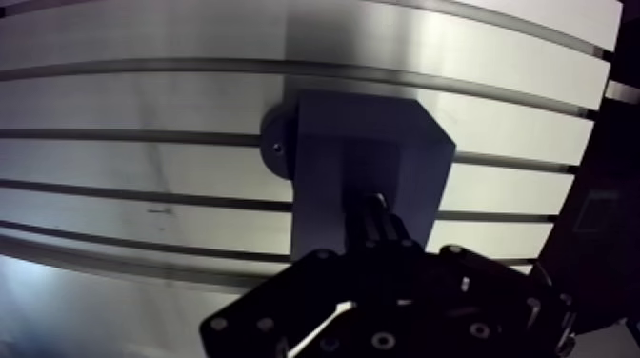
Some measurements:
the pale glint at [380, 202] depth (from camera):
172mm
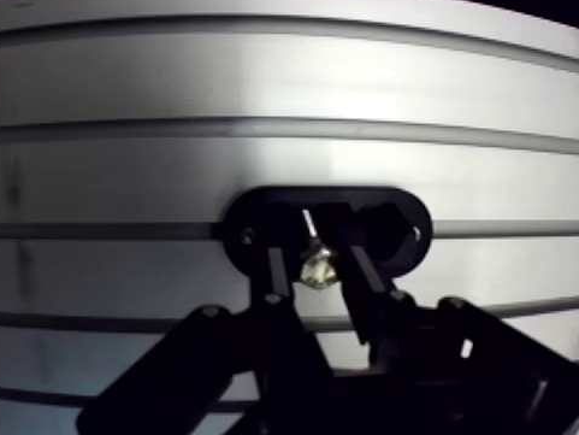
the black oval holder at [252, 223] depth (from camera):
210mm
